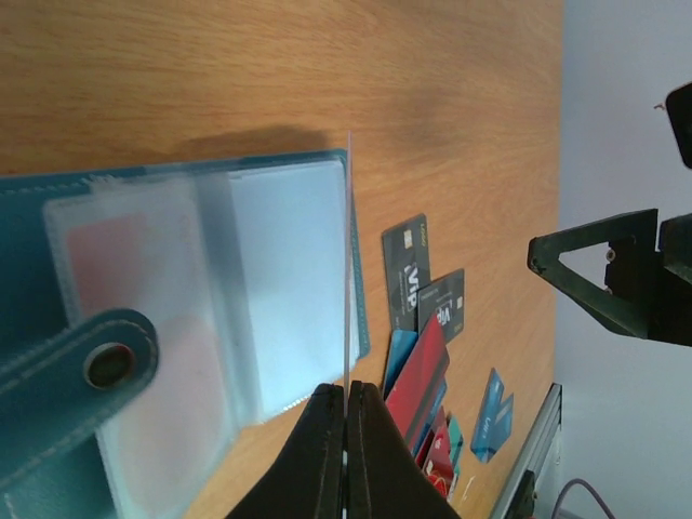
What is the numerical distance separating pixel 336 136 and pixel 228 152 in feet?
0.22

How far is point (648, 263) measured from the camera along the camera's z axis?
213 mm

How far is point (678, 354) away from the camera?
24.58 inches

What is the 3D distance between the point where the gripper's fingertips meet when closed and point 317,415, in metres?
0.02

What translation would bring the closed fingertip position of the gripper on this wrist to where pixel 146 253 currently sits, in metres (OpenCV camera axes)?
(-0.055, -0.035, 0.022)

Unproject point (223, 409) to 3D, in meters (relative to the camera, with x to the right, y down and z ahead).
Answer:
(-0.041, 0.053, 0.146)

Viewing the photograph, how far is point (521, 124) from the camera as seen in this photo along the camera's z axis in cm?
45.1

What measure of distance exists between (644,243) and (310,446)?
0.22m

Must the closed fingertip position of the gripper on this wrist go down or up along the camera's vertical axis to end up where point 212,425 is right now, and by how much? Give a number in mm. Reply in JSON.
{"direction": "down", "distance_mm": 23}

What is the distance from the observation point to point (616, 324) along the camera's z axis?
0.21 metres

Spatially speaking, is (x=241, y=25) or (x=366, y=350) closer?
(x=241, y=25)

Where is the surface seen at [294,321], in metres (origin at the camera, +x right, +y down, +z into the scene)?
(-0.019, 0.026, 0.170)

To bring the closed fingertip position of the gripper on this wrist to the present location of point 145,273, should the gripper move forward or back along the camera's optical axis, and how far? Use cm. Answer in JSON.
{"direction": "forward", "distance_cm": 2.1}

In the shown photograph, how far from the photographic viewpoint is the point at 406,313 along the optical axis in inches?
10.83

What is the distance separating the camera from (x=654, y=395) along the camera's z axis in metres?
0.66

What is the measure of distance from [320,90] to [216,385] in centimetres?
13.7

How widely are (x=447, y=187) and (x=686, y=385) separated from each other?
0.59 metres

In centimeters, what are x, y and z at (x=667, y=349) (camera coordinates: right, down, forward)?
(49.0, 14.1, 63.1)

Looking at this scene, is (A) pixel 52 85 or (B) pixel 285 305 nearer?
(A) pixel 52 85

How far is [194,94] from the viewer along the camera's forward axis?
146 millimetres

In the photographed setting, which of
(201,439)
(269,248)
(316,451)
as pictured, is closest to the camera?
(316,451)

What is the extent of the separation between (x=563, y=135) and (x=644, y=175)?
12.1 centimetres

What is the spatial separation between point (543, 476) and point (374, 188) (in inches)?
25.85

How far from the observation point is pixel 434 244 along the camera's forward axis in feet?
0.99

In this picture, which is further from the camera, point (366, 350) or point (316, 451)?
point (366, 350)

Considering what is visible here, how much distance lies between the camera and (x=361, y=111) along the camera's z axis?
8.81 inches

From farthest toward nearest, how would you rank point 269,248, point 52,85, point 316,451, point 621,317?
point 621,317
point 269,248
point 52,85
point 316,451
